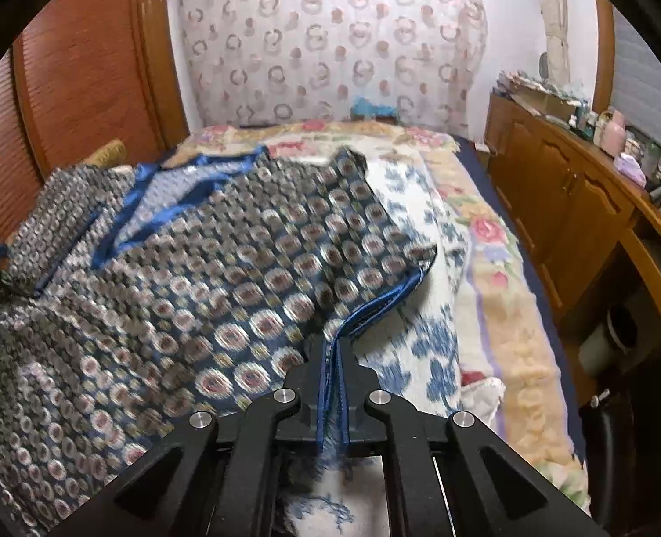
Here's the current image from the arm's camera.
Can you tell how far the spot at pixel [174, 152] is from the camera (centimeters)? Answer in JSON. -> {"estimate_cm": 113.7}
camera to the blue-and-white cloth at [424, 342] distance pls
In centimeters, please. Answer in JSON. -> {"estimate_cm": 14.2}
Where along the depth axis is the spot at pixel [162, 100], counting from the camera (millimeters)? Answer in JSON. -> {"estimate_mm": 1043}
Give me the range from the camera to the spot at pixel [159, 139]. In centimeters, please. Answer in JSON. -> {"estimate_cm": 112.6}
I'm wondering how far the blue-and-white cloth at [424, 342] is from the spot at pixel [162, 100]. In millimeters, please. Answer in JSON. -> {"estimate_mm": 1621}
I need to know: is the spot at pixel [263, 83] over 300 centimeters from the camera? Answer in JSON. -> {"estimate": false}
